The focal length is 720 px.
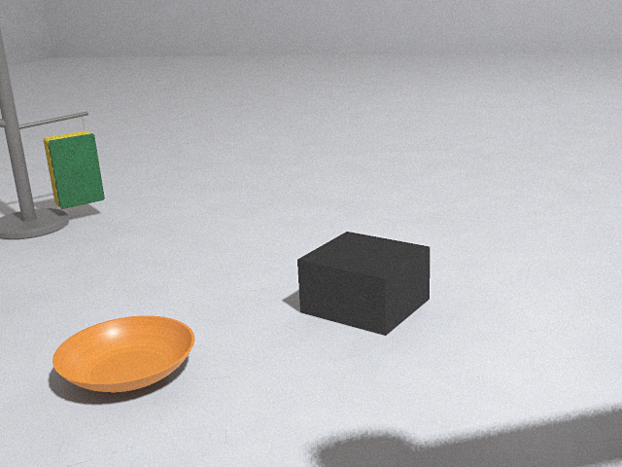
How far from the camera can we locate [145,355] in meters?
0.74

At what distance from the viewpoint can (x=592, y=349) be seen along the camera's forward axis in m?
0.72

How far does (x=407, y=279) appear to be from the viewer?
2.586 feet

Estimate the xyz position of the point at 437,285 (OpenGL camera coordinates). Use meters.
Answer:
(0.156, -0.064, -0.882)

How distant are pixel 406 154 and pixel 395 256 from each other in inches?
29.49

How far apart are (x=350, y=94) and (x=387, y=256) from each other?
155.4cm

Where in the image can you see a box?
(364,281)

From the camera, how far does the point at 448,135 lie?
1.66 m

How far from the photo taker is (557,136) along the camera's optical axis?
5.240 feet

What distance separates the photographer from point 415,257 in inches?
31.33

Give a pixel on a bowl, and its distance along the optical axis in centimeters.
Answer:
[123, 353], 75.0 centimeters

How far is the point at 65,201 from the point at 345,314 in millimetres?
590

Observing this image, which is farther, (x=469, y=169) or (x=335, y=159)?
(x=335, y=159)

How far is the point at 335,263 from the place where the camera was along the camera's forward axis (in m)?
0.79

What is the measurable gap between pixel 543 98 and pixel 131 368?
65.18 inches

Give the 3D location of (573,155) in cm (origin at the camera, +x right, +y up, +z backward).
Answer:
(52.7, 15.7, -143.9)

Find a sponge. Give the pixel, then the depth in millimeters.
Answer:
(74, 168), 1155 millimeters

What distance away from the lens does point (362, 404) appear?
648 mm
